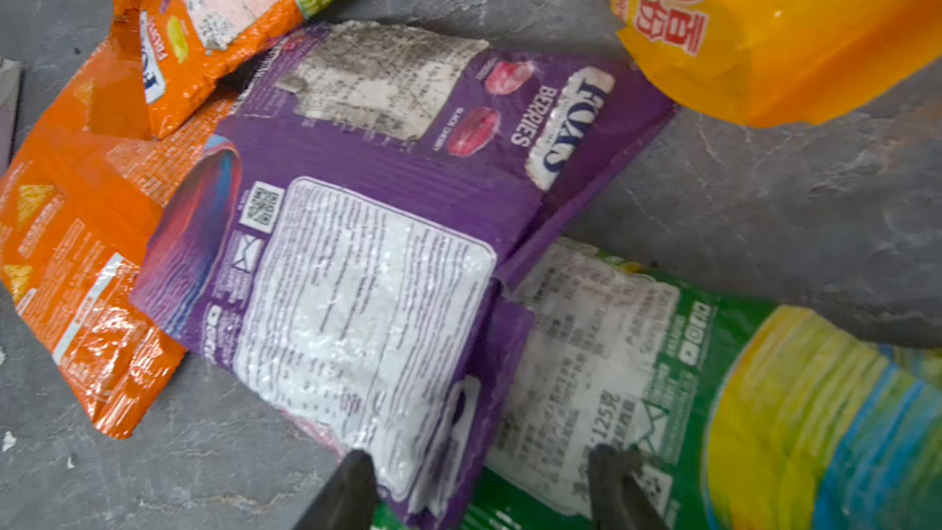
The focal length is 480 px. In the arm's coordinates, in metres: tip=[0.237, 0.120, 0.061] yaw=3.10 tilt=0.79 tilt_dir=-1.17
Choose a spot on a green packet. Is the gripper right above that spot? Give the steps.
Green packet: pixel (807, 420)
Spot straight below the gripper: (485, 467)
Gap right in the image ≈ 0.062 m
Gap up in the image ≈ 0.011 m
Image right, in the arm's axes = (cos(yaw), sin(yaw)) = (cos(3.10), sin(3.10)) = (-0.999, 0.042)
Image up, in the arm's axes = (-sin(yaw), cos(yaw)) = (-0.042, -0.999)
Move = gap right × image right + gap up × image up = 0.062 × (-0.999, 0.042) + 0.011 × (-0.042, -0.999) = (-0.062, -0.008) m
Target = tip + move = (0.237, 0.120) + (-0.062, -0.008) = (0.175, 0.112) m
Distance to move = √((-0.062)² + (-0.008)²) = 0.063 m
Lined up (within 0.02 m)? 0.063 ≥ 0.02, so no
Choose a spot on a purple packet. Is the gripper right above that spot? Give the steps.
Purple packet: pixel (369, 238)
Spot straight below the gripper: (485, 467)
Gap right in the image ≈ -0.030 m
Gap up in the image ≈ 0.048 m
Image right, in the arm's axes = (cos(yaw), sin(yaw)) = (cos(3.10), sin(3.10)) = (-0.999, 0.042)
Image up, in the arm's axes = (-sin(yaw), cos(yaw)) = (-0.042, -0.999)
Move = gap right × image right + gap up × image up = -0.030 × (-0.999, 0.042) + 0.048 × (-0.042, -0.999) = (0.028, -0.049) m
Target = tip + move = (0.237, 0.120) + (0.028, -0.049) = (0.265, 0.071) m
Distance to move = √(0.028² + (-0.049)²) = 0.056 m
Lined up (within 0.02 m)? 0.056 ≥ 0.02, so no
